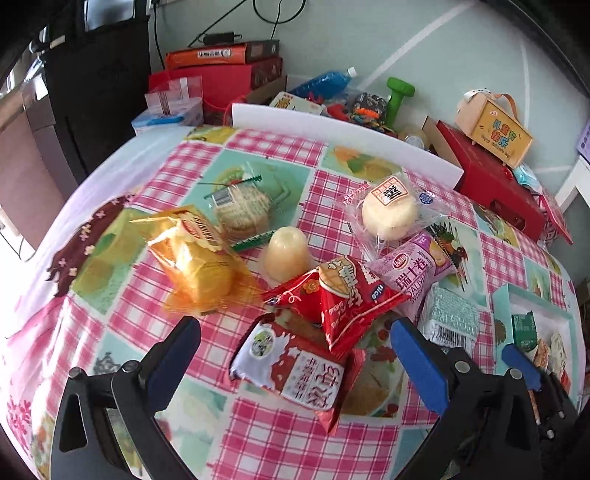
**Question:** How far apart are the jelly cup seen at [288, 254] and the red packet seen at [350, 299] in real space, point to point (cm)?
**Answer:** Roughly 5.6 cm.

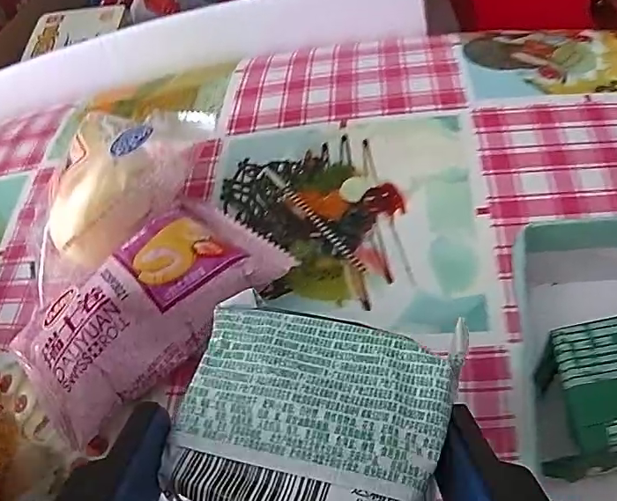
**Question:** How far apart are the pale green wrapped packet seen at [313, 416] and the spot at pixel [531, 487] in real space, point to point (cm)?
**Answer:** Roughly 4.5 cm.

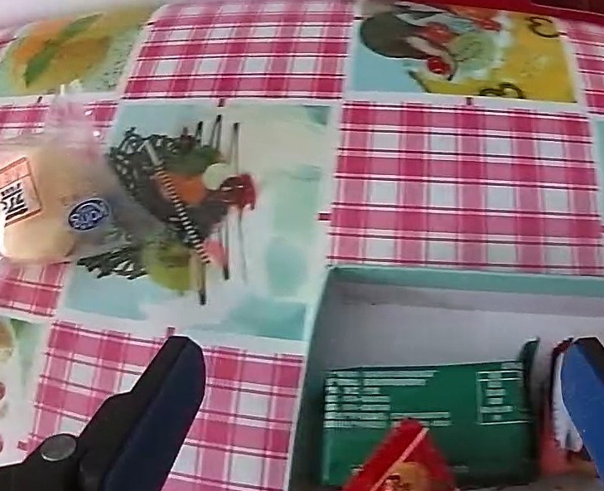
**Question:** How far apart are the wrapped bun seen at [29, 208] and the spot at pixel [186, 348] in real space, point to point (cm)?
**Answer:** Roughly 13.9 cm.

